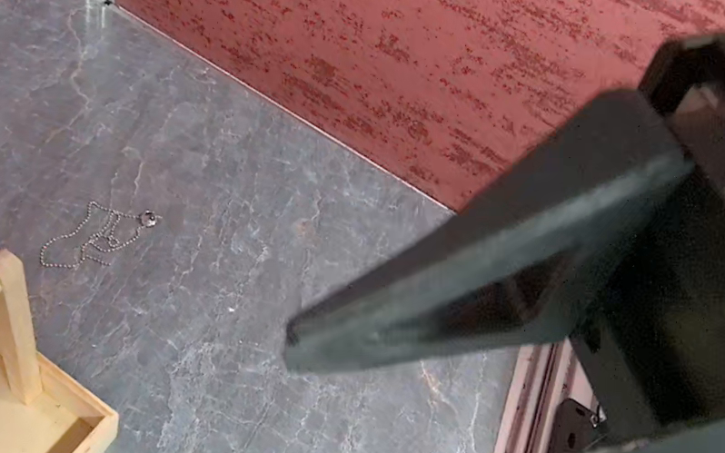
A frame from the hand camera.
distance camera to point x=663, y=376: 14 cm
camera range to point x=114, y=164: 62 cm
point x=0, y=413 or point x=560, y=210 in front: Point x=560, y=210
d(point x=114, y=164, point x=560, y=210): 58 cm
